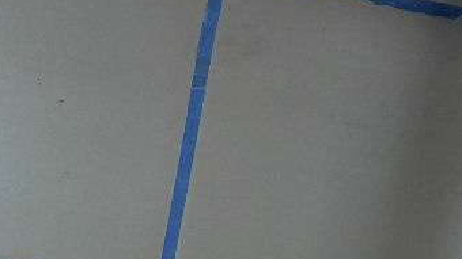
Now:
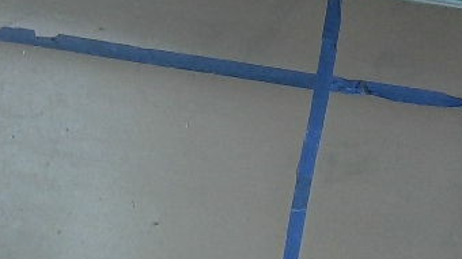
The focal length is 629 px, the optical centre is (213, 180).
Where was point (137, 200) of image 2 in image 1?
[43, 77]
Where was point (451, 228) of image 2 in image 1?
[333, 106]
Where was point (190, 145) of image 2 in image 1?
[95, 24]
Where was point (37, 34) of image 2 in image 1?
out of view
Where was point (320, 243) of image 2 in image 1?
[217, 120]
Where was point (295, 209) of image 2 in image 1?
[195, 87]
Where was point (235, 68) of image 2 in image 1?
out of view
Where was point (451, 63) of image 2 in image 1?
out of view
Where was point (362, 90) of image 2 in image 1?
out of view
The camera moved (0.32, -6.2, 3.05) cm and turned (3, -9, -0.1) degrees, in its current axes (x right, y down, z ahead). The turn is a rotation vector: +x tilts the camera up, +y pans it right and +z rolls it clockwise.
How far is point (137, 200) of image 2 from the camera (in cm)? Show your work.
Same point in image 1: (43, 77)
Lens distortion: small
Corrected for the turn = (43, 77) rotated by (-3, 9, 0.1) degrees = (146, 113)
Parallax in y = 113 − 200 = -87 px
Pixels from centre = 113 − 180 = -67 px
Depth = (focal length × move down − pixels from centre × move ahead) / parallax = (629 × (-6.2) − (-67) × 3.05) / (-87) = (-3899.8 − (-204.35)) / (-87) = -3695.45 / (-87) = 42.5 cm
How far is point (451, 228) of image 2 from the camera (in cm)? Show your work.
Same point in image 1: (333, 106)
Lens distortion: small
Corrected for the turn = (333, 106) rotated by (-3, 9, 0.1) degrees = (439, 137)
Parallax in y = 137 − 228 = -91 px
Pixels from centre = 137 − 180 = -43 px
Depth = (focal length × move down − pixels from centre × move ahead) / parallax = (629 × (-6.2) − (-43) × 3.05) / (-91) = (-3899.8 − (-131.15)) / (-91) = -3768.65 / (-91) = 41.4 cm
